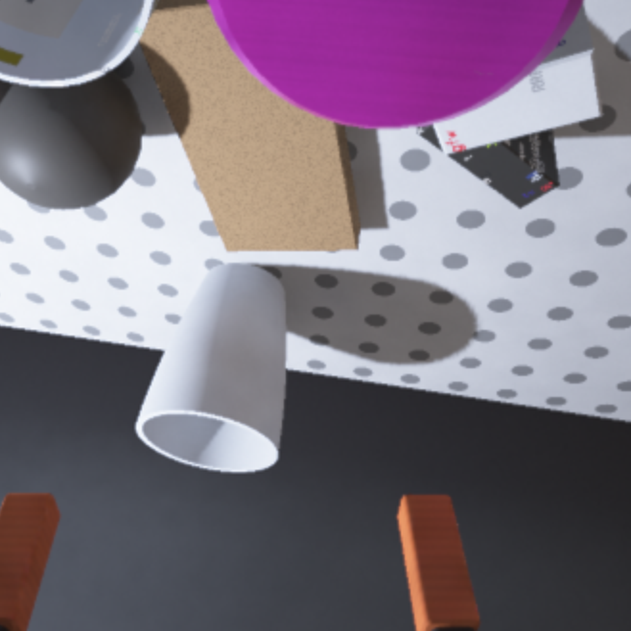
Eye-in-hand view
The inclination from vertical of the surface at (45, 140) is 53 degrees.
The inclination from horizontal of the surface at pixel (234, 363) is 85 degrees.
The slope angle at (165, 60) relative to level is 0 degrees.
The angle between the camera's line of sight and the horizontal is 34 degrees.
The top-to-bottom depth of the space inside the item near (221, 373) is 96 mm.
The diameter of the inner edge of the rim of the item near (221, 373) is 71 mm.
